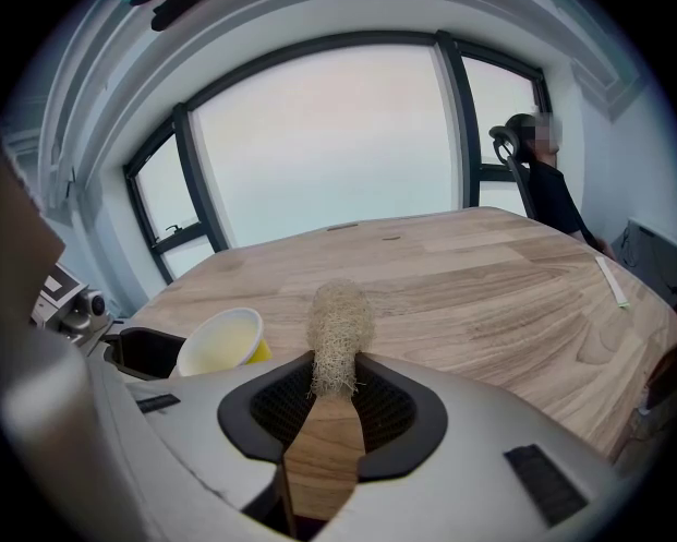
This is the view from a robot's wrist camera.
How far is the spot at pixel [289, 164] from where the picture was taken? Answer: Around 797 millimetres.
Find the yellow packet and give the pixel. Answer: No yellow packet in this image.
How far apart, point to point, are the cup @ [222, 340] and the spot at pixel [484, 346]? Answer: Around 245 millimetres.
